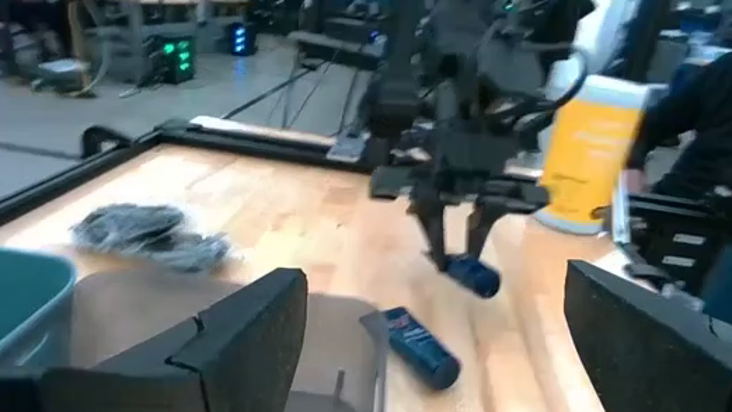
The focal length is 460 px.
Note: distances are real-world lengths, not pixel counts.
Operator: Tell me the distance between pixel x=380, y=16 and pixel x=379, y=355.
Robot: 117.4cm
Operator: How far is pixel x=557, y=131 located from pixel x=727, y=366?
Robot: 61.0cm
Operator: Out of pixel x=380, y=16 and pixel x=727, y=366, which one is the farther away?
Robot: pixel x=380, y=16
